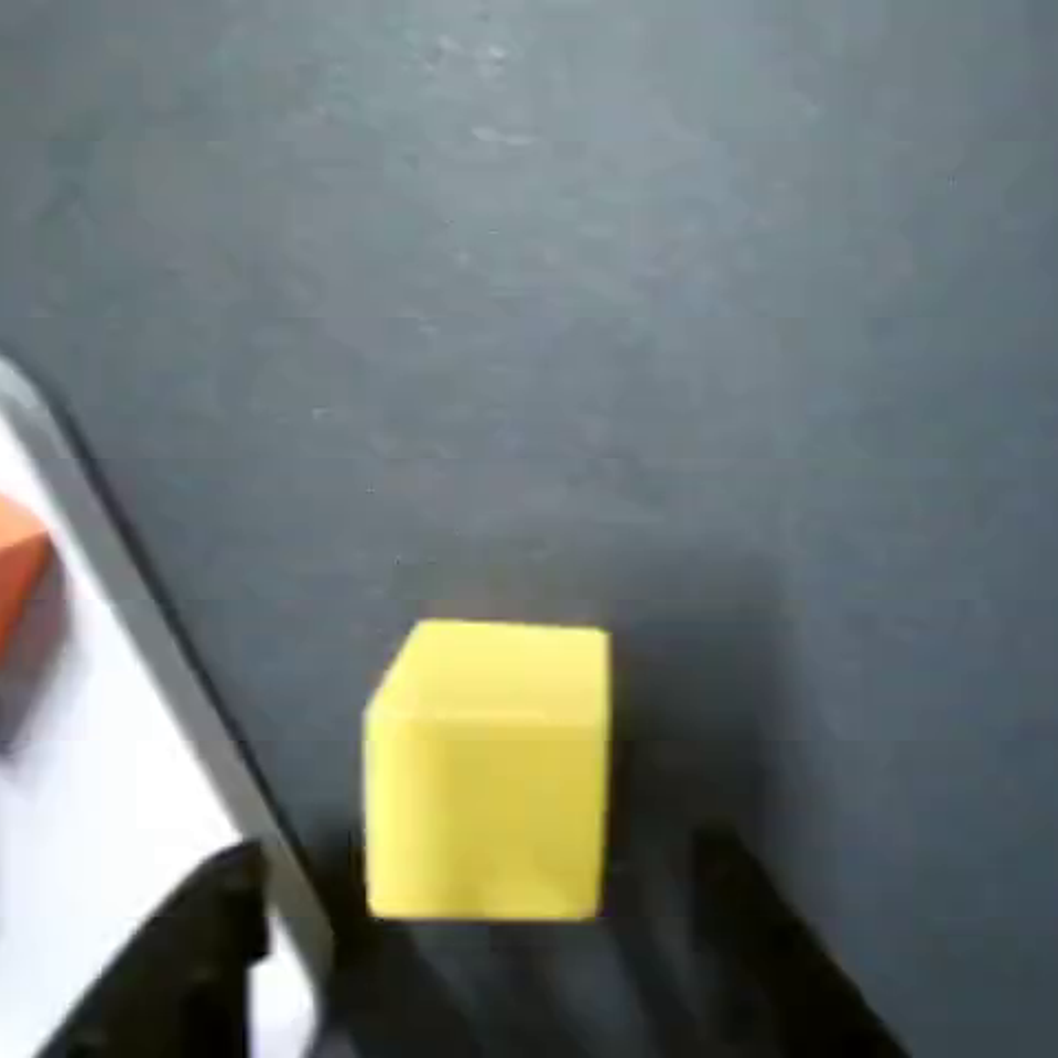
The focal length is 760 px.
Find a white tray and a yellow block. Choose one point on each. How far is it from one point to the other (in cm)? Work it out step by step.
White tray: pixel (106, 776), depth: about 9.8 cm
Yellow block: pixel (490, 715), depth: about 6.9 cm
Offset across the image: about 5.4 cm
Depth offset = 9.8 - 6.9 = 2.9 cm
Distance = sqrt(offset across the image^2 + depth offset^2) = sqrt(5.4^2 + 2.9^2) = 6.1 cm
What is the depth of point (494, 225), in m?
0.082
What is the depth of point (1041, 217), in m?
0.081
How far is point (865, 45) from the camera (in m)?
0.078
